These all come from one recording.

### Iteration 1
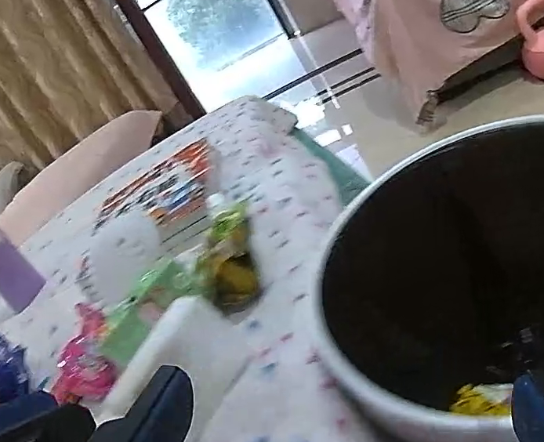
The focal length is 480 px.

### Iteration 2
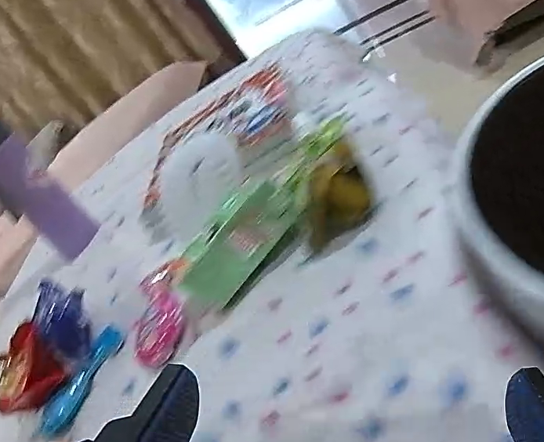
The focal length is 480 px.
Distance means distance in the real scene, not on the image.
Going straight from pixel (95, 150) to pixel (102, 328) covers 1526 mm.
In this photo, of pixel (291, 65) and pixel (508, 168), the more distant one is pixel (291, 65).
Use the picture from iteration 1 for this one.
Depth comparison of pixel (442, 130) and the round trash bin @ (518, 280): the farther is pixel (442, 130).
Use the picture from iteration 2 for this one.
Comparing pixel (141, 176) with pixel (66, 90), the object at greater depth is pixel (66, 90).
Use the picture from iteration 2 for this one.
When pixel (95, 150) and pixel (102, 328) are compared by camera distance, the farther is pixel (95, 150).
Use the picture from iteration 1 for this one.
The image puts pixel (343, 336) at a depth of 222 mm.
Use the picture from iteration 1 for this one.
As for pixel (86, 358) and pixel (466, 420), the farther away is pixel (86, 358).
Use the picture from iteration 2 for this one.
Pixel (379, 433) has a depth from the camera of 173 mm.
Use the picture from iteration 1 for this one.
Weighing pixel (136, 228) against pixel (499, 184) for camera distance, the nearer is pixel (499, 184).
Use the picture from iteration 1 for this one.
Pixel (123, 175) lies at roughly 743 mm from the camera.
